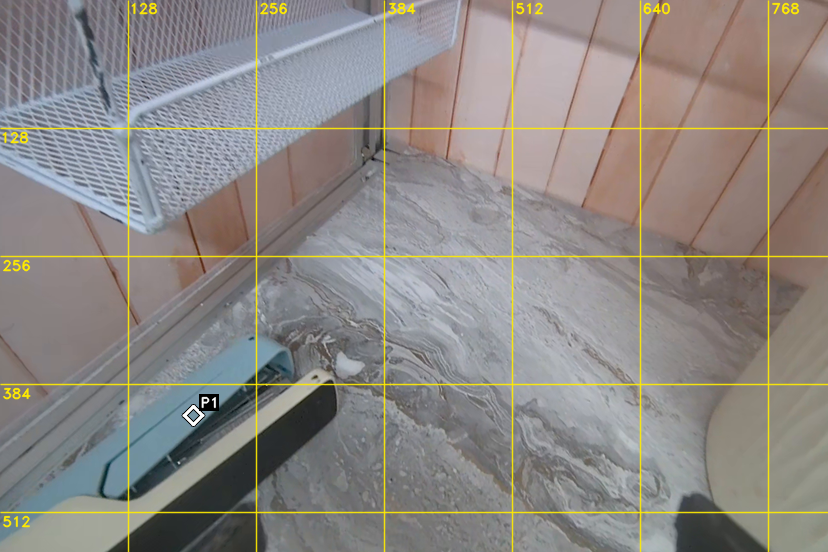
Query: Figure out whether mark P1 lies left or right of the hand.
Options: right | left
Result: left
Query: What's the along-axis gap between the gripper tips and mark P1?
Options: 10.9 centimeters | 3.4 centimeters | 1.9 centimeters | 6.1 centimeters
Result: 10.9 centimeters
